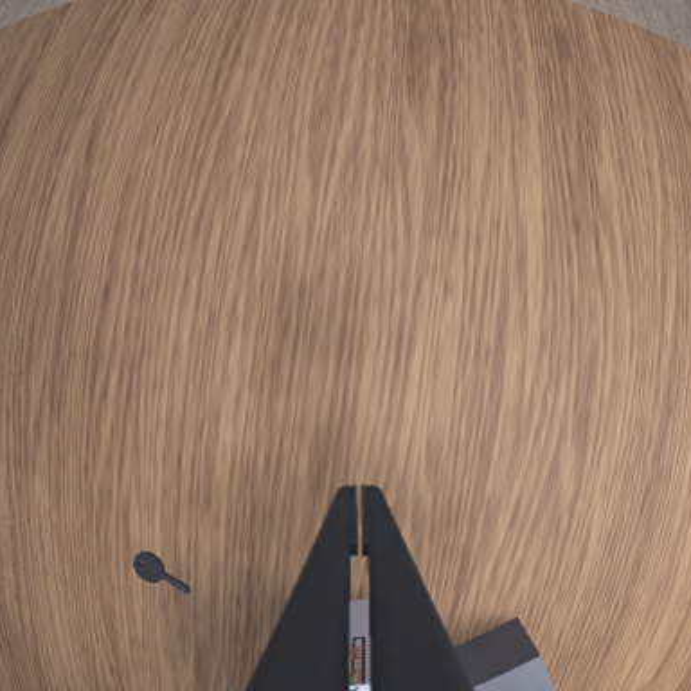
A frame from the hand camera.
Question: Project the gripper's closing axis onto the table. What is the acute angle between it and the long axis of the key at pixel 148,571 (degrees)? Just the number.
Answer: 35

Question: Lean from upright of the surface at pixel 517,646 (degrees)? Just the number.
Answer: 0

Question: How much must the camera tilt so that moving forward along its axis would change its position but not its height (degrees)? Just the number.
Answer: 86

